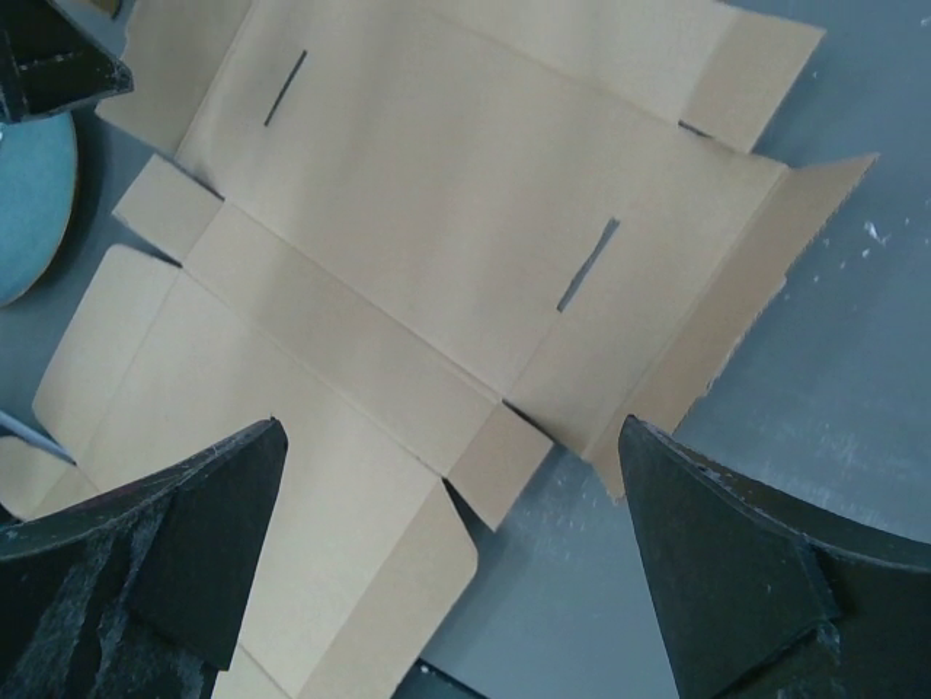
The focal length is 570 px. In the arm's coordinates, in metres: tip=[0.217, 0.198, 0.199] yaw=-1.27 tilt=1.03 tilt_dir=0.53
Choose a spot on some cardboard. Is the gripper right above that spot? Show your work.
Cardboard: pixel (393, 287)
Spot straight below the gripper: (571, 427)
Gap right in the picture: about -0.111 m
Gap up in the picture: about 0.088 m
Picture right, in the arm's axes = (cos(yaw), sin(yaw)) = (cos(-1.27), sin(-1.27)) = (0.296, -0.955)
Picture up, in the arm's axes = (-sin(yaw), cos(yaw)) = (0.955, 0.296)
Move = gap right * picture right + gap up * picture up = -0.111 * (0.296, -0.955) + 0.088 * (0.955, 0.296) = (0.051, 0.132) m
Goal = tip + move = (0.217, 0.198) + (0.051, 0.132) = (0.268, 0.330) m
Length of the move = sqrt(0.051^2 + 0.132^2) = 0.142 m
Lined up (within 0.02 m)? 0.142 >= 0.02, so no
